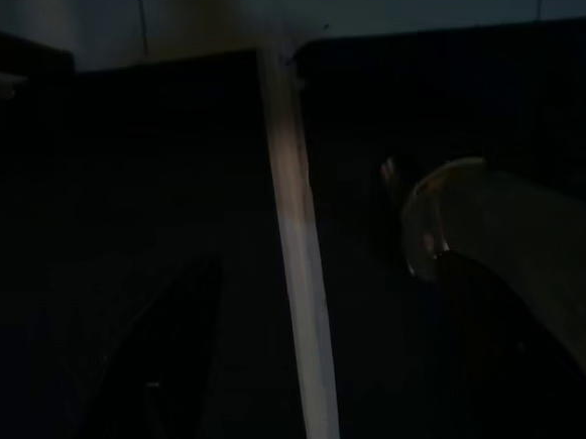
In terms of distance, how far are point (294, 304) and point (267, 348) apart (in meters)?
0.093

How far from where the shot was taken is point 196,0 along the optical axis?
1.907 feet

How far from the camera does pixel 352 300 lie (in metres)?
0.676

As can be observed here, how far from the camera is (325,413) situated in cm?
73.7

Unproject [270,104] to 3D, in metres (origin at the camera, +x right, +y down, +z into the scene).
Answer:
(-0.032, -0.170, 0.605)

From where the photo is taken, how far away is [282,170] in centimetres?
62.7

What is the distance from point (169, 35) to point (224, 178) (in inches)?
8.74

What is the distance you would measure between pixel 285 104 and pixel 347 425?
0.561m

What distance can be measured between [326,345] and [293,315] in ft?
0.268

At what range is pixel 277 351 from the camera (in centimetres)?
70.4

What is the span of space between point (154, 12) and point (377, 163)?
1.299ft

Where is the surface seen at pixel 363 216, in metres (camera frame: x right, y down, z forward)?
(0.110, -0.005, 0.638)

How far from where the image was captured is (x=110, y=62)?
0.607 m

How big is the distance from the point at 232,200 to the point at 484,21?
44.6cm

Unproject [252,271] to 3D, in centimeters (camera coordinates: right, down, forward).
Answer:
(-6.5, 8.5, 66.7)

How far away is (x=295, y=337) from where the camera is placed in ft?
2.294

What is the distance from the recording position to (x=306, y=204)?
63.8 centimetres

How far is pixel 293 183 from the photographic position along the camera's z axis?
631 millimetres
